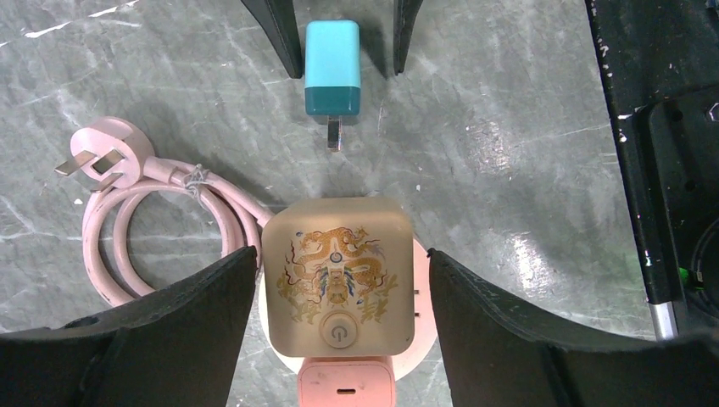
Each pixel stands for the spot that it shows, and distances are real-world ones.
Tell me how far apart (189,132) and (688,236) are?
29.6cm

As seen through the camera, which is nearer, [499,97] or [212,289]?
[212,289]

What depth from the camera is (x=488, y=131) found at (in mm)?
214

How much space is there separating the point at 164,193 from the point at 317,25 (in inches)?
5.37

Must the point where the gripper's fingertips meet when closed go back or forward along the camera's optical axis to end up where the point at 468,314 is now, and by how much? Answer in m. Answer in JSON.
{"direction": "back", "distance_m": 0.054}

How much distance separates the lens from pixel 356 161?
0.218 m

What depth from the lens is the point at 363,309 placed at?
0.447 feet

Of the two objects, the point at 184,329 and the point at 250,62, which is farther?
the point at 250,62

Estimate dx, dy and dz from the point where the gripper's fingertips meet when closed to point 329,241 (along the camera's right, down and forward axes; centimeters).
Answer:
(-0.5, -0.5, -1.6)

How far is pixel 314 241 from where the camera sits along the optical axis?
0.134 metres

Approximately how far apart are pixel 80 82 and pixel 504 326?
0.262 m

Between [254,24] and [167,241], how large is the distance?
14.1 centimetres

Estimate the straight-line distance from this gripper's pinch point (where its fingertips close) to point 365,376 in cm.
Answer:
5.4

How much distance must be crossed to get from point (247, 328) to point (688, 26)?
31.1 centimetres

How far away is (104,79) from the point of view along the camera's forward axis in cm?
21.6

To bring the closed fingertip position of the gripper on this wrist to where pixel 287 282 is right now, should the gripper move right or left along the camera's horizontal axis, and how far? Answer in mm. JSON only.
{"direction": "left", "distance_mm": 20}

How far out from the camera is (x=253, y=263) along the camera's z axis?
136 millimetres

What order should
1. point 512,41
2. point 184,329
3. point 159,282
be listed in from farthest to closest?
point 159,282 → point 512,41 → point 184,329

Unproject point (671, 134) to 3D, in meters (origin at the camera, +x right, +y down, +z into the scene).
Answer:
(0.176, -0.040, 0.203)

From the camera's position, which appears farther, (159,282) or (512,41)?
(159,282)

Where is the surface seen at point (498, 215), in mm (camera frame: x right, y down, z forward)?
(84, 6, 219)

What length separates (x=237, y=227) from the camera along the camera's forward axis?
22.0 centimetres

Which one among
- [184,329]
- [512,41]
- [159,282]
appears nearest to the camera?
[184,329]

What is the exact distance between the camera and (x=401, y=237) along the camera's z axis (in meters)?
0.132

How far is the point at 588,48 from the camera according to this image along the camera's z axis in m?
0.207

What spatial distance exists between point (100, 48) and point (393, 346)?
0.234 m

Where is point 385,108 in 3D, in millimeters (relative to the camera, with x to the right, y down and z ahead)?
(16, -57, 214)
